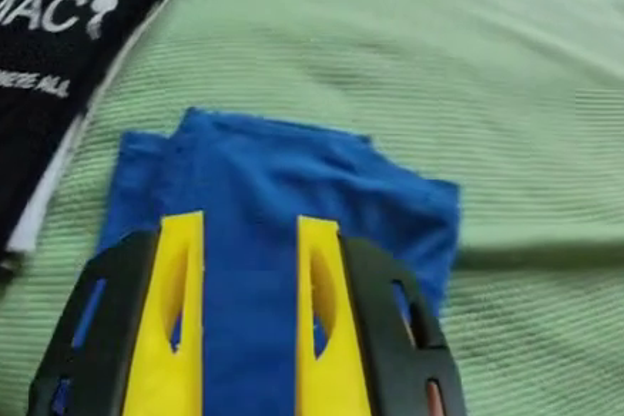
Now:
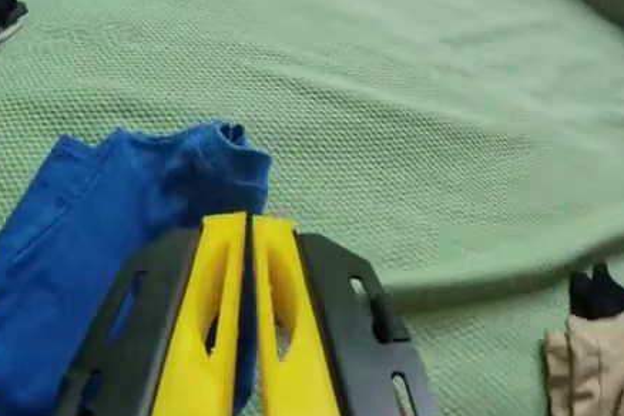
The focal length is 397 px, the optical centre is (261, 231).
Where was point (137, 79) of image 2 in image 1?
[369, 14]
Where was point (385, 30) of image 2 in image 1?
out of view
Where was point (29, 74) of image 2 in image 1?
[253, 0]
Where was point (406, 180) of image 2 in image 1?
[612, 139]
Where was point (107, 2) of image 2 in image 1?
out of view
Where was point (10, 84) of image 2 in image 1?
[228, 9]
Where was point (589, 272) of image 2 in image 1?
out of view
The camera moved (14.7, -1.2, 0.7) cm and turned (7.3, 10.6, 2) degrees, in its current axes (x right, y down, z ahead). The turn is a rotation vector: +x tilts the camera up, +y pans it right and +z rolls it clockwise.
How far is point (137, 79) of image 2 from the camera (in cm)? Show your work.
In image 1: (369, 14)
Lens distortion: too large to triangulate
Estimated depth ≈ 35.3 cm
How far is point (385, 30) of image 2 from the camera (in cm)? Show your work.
In image 1: out of view, so can't triangulate
Estimated depth ≈ 47.0 cm
